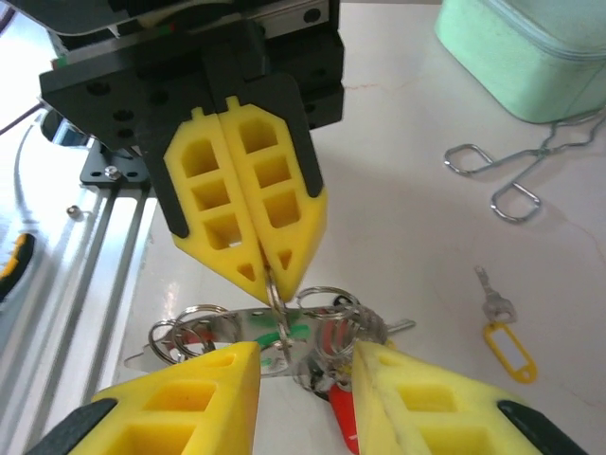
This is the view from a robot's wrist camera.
[request] Is the yellow tag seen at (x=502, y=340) within 10 cm of the gripper's fingertips by straight-line distance?
[reply] no
[request] Sideways direction to move the gripper away from the key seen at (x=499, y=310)?
[reply] left
[request] So if the arm pushes the gripper 10 cm forward, do the fingertips end up past the key or not?
[reply] no
